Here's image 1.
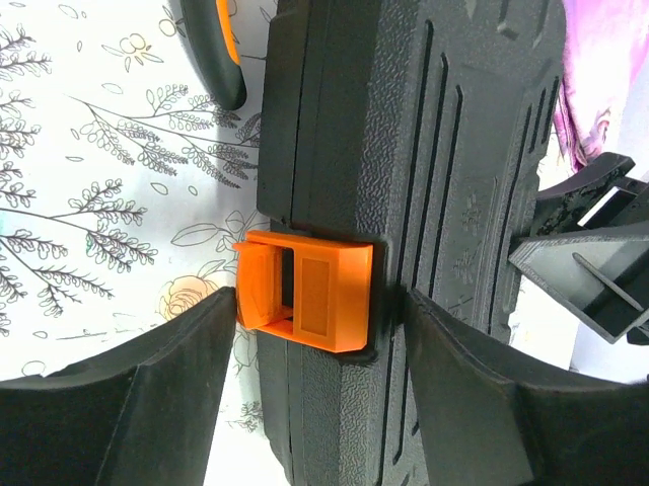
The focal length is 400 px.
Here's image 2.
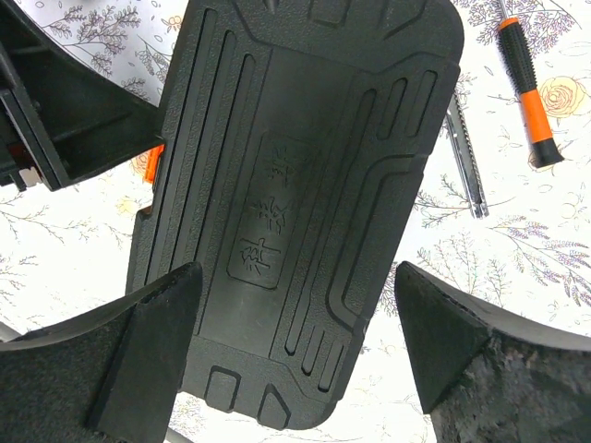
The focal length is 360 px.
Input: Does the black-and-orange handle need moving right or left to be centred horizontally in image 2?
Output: Left
